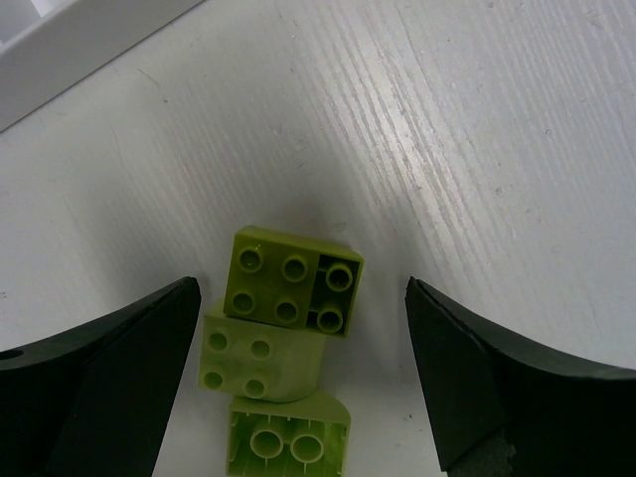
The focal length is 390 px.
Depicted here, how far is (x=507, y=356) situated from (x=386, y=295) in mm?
85

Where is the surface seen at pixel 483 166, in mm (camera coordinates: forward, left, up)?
(149, -63, 30)

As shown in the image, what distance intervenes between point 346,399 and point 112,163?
0.140 meters

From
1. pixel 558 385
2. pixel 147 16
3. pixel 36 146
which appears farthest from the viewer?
pixel 36 146

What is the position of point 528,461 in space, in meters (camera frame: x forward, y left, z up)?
(0.069, -0.038, -0.039)

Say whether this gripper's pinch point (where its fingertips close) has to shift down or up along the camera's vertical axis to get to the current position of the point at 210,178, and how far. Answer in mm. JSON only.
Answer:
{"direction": "up", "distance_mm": 43}

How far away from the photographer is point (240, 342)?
0.478ft

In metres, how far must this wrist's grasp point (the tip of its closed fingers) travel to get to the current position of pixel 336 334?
0.022

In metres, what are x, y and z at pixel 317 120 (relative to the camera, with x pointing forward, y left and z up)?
(0.149, 0.000, 0.047)

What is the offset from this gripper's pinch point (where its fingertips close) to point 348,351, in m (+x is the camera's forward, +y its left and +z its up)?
(0.017, -0.019, -0.029)

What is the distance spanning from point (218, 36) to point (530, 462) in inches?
6.24

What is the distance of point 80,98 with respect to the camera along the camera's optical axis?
0.151m

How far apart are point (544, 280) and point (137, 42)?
0.184m

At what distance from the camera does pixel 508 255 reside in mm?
155

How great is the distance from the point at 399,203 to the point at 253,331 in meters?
0.075

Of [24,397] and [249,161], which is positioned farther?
[249,161]

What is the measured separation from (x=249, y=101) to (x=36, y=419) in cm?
12.1

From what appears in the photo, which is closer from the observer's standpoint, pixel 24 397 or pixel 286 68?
pixel 24 397

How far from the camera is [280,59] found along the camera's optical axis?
0.145 metres

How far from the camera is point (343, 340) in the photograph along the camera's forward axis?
0.166 m

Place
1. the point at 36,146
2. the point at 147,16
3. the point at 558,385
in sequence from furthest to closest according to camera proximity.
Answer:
1. the point at 36,146
2. the point at 147,16
3. the point at 558,385

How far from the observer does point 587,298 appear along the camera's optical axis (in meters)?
0.157

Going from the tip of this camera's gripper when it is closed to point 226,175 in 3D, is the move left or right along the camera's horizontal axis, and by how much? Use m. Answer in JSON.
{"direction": "left", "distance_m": 0.030}

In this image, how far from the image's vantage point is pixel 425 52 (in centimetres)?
14.2

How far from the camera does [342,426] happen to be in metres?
0.150

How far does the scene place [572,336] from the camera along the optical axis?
0.526 feet

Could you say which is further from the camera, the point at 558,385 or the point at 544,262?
the point at 544,262
